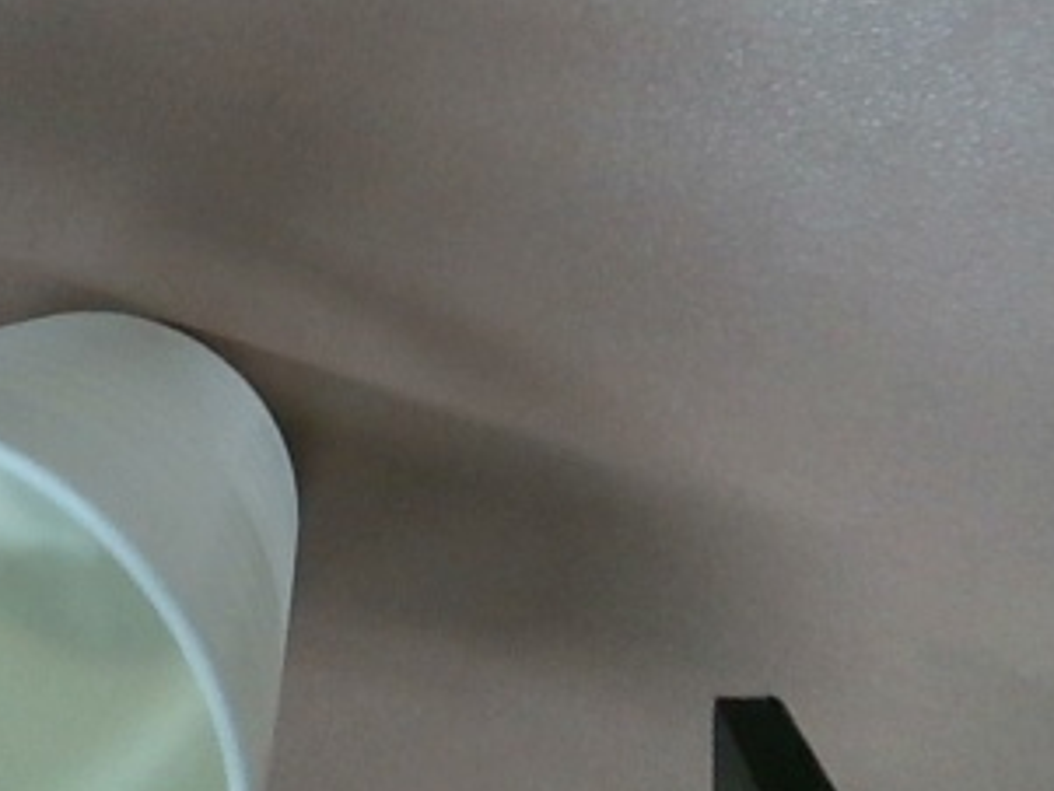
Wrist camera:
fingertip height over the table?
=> 3.2 centimetres.
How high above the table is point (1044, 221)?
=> 0.0 centimetres.
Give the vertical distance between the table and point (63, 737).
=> 1.7 centimetres.
